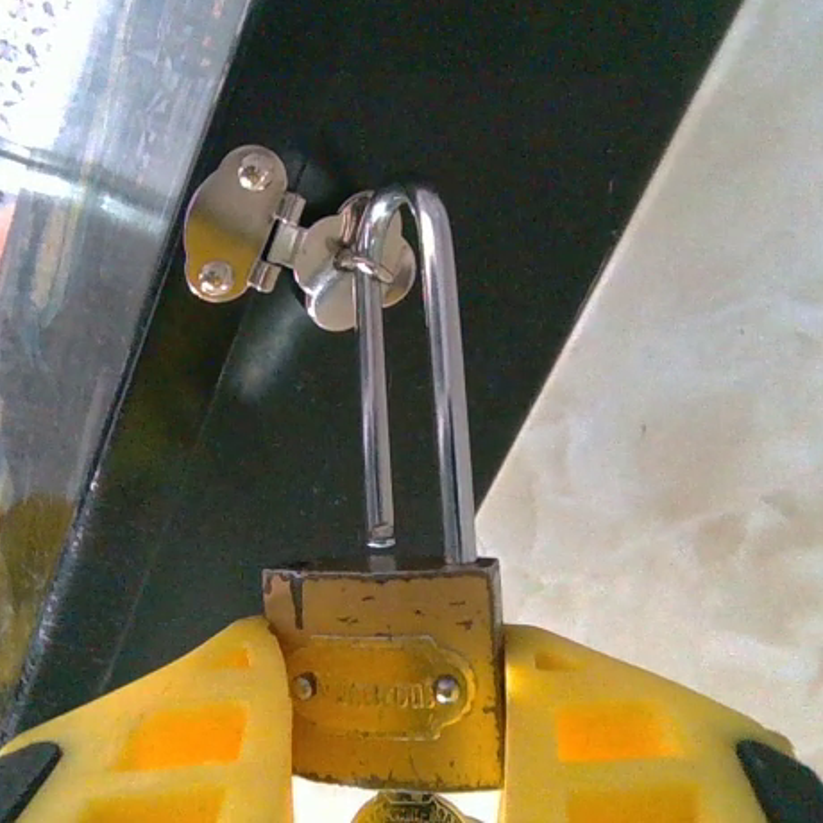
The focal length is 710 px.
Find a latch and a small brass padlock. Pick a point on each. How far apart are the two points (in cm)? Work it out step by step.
Latch: at (242, 237), depth ≈ 9.3 cm
Small brass padlock: at (390, 639), depth ≈ 8.0 cm
Gap across the image ≈ 5.3 cm
Depth gap = 9.3 - 8.0 = 1.3 cm
Total distance = √(gap across the image² + depth gap²) = √(5.3² + 1.3²) = 5.5 cm
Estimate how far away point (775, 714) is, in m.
0.104
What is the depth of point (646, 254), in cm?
13.6
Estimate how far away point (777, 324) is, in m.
0.114
